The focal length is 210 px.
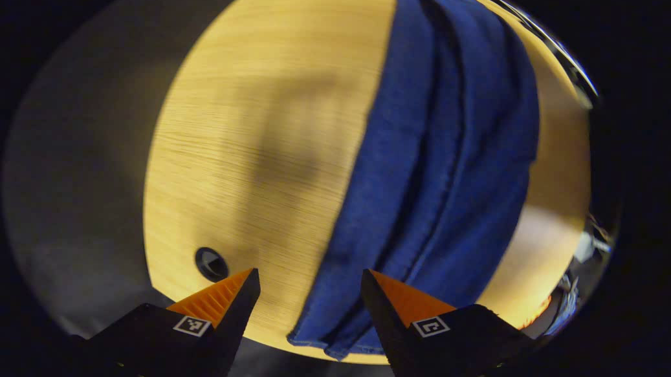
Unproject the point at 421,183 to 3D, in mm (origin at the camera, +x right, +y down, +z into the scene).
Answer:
(86, -5, 193)

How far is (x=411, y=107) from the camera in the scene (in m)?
0.191

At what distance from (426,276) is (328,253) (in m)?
0.114

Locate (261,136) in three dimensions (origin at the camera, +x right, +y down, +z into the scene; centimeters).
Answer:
(-7.7, -6.4, 20.3)

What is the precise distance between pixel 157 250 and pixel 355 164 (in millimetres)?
339

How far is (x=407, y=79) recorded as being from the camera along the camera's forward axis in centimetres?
18.9

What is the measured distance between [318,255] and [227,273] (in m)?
0.129

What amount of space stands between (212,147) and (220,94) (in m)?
0.080

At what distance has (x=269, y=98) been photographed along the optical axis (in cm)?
20.0

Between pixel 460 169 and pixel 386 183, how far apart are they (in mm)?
82

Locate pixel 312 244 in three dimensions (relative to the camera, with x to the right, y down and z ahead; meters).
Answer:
(-0.023, 0.066, 0.207)

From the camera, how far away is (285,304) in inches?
8.49

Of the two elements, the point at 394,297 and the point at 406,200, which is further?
the point at 406,200

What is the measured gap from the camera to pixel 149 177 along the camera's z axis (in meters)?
0.226

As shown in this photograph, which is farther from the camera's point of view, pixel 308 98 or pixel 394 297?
pixel 308 98

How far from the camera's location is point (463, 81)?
0.587 ft

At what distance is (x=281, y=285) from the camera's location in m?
0.213

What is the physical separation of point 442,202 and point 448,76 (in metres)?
0.165

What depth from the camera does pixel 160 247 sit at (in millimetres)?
228

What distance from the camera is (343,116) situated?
0.643ft
